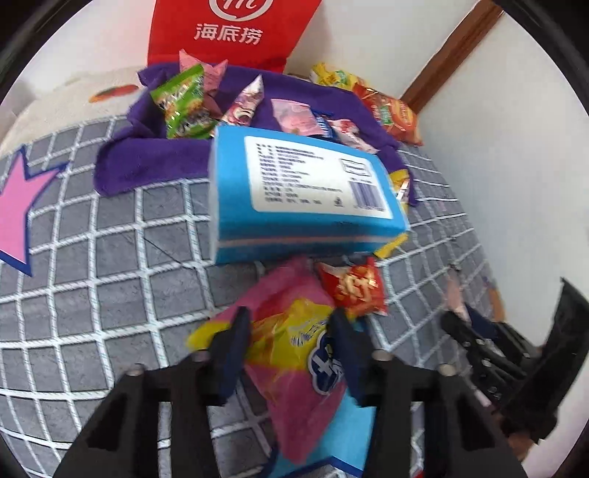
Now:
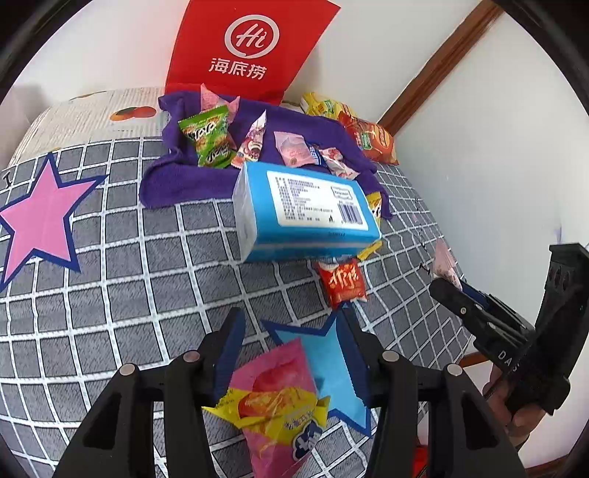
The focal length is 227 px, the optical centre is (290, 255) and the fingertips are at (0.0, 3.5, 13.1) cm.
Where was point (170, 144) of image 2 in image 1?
[134, 116]
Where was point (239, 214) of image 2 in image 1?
[210, 197]
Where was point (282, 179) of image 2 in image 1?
[267, 147]
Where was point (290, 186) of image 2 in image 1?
[279, 155]
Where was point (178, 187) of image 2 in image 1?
[138, 166]
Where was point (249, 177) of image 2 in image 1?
[218, 145]
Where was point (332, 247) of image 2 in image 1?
[340, 242]
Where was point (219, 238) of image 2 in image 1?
[184, 231]
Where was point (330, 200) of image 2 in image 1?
[339, 176]
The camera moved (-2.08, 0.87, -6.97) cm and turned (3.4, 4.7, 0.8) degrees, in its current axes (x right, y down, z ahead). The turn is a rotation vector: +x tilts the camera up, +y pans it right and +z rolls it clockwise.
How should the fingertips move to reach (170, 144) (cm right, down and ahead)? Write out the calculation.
Same point in image 1: (134, 116)
Lens distortion: too large to triangulate
Depth ≈ 20.0 cm
Right of the camera ≈ -13.0 cm
Down from the camera ≈ -12.1 cm
From the fingertips = (right, down, depth) - fingertips = (-13.0, -12.1, 20.0) - (0.0, 3.5, 13.1) = (-13.0, -15.6, 6.9) cm
Between the fingers? no
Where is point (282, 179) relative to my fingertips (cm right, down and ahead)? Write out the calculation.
Same point in image 1: (267, 147)
Lens distortion: small
Corrected for the turn = (267, 147) rotated by (-3.4, -4.7, -0.8) degrees = (247, 162)
Disparity in x = 247 - 282 = -35 px
Pixels from centre = 247 - 290 = -43 px
Depth = (focal length × move right - pixels from centre × move ahead) / disparity = (227 × (-2.08) - (-43) × (-6.97)) / (-35) = (-472.16 - 299.71) / (-35) = -771.87 / (-35) = 22.1 cm
Right of the camera ≈ -0.8 cm
Down from the camera ≈ -7.7 cm
From the fingertips = (right, down, depth) - fingertips = (-0.8, -7.7, 22.1) - (0.0, 3.5, 13.1) = (-0.8, -11.2, 9.0) cm
Between the fingers? no
